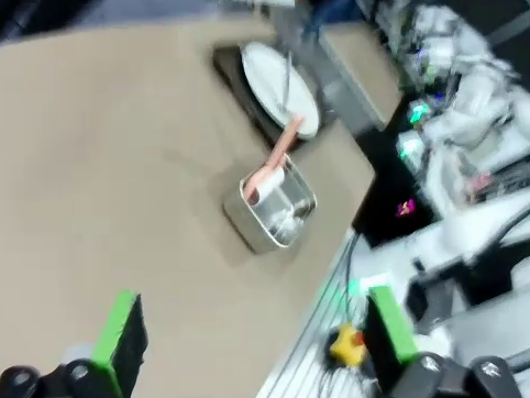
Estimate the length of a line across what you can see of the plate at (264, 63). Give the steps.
Actual size ≈ 26.5 cm
Edges: (247, 45), (314, 134)
Size in pixels = sqrt((314 - 247)^2 + (134 - 45)^2) = 111 px
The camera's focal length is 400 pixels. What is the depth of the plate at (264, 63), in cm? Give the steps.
Depth = focal length * actual size / size in pixels = 400 * 26.5 / 111 = 95.5 cm
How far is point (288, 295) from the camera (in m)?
0.638
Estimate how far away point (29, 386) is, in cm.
8.4
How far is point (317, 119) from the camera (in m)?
0.979
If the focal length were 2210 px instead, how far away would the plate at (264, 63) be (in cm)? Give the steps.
Depth = focal length * actual size / size in pixels = 2210 * 26.5 / 111 = 527.6 cm
